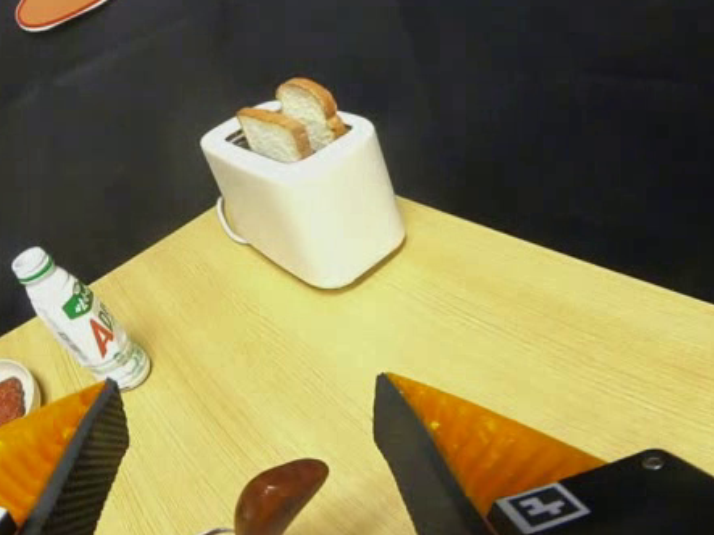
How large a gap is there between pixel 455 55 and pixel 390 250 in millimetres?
482

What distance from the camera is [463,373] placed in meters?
0.41

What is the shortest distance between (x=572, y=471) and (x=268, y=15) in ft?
2.72

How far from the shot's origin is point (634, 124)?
673 millimetres

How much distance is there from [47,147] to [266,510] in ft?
2.13

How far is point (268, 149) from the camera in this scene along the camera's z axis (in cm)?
48.1

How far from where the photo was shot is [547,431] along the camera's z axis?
1.135ft

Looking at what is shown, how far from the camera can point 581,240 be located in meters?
0.89

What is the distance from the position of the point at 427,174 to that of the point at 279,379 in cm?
70.2

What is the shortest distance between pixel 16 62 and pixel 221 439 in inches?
23.17

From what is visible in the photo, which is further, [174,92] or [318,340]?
[174,92]

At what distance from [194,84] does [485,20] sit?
0.48 metres

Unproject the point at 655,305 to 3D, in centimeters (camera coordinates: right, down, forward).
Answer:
(25.8, 5.2, 39.0)

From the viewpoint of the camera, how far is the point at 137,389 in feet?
1.59

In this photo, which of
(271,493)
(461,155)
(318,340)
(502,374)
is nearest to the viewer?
(271,493)

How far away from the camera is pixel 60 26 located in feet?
1.75

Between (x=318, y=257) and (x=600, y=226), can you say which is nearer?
(x=318, y=257)

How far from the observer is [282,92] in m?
0.48

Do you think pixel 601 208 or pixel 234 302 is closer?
pixel 234 302

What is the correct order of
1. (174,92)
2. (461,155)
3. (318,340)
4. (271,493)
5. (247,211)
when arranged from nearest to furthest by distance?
(271,493), (318,340), (247,211), (174,92), (461,155)

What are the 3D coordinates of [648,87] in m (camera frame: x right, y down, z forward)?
(0.439, -0.253, 0.617)

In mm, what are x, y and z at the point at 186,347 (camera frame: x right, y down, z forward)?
(-174, 101, 518)

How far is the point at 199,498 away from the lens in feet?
1.21
